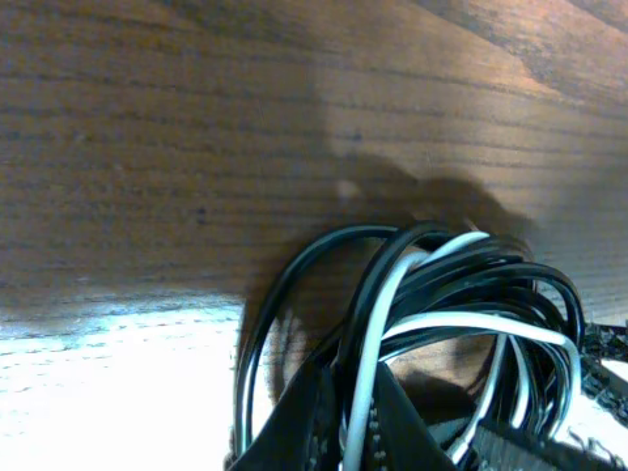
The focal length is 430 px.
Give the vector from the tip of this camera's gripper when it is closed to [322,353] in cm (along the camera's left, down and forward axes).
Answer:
(0.4, -0.4, 1.2)

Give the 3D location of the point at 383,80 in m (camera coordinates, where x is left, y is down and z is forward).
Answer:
(-0.016, -0.035, 0.096)

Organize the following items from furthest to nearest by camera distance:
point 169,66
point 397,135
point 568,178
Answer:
1. point 568,178
2. point 397,135
3. point 169,66

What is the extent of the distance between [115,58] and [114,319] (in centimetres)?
5.4

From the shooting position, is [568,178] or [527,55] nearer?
[527,55]

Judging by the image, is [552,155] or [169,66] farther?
[552,155]

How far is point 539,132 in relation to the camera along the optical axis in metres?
0.116

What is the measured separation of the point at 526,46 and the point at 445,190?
4.2cm

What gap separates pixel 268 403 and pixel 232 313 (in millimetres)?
31

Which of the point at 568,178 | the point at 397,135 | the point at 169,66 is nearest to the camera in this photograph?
the point at 169,66

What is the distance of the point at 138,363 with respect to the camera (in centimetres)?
10.1

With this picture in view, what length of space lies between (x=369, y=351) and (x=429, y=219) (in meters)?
0.044

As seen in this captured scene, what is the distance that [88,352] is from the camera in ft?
0.316

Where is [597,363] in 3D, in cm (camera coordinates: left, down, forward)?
(-9.5, 4.3, 13.4)

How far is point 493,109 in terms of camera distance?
10.8 centimetres

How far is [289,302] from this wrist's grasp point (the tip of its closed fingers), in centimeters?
2.5

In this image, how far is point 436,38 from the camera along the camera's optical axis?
0.096 meters

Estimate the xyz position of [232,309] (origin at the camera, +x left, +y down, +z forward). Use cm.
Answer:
(1.9, 1.8, 10.4)

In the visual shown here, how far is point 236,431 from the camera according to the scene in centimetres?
11.1

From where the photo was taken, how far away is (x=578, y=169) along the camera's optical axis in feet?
0.416

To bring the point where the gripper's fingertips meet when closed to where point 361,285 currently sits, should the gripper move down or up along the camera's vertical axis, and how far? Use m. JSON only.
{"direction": "up", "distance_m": 0.022}

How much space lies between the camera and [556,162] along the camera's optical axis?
123 millimetres

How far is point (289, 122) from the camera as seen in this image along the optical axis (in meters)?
0.092

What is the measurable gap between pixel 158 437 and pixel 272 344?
0.121 ft

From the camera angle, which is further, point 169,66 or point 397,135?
point 397,135

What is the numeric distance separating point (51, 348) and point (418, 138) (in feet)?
0.311

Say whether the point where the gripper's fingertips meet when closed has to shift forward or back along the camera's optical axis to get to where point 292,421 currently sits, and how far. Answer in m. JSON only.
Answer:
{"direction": "back", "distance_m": 0.028}
